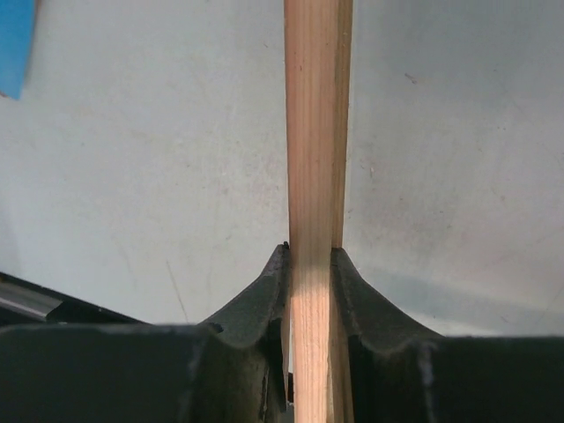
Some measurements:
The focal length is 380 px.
Can you tell how far the wood rail @ 316,132 is from the camera, in cm? Tell me briefly. Answer: Its depth is about 11.7 cm.
Pick the nearer of the spot at pixel 58,176 and the spot at pixel 463,110. Tell me briefly. Answer: I'd say the spot at pixel 463,110.
Order the spot at pixel 175,129 and the spot at pixel 207,262 by distance to the camera: which is closest? Tell me briefly. Answer: Closer: the spot at pixel 175,129
The spot at pixel 60,209 farther than the spot at pixel 553,164 by, in cm? Tell me briefly. Answer: About 12.5 cm.
Find the real distance, not the image one, between the wood rail @ 316,132 and the spot at pixel 463,110. Report lengths in cm. Tell me briefly. Answer: That's roughly 11.7 cm.
Range to the spot at pixel 44,59, in cm? Tell me briefly. Answer: About 25.9 cm from the camera.
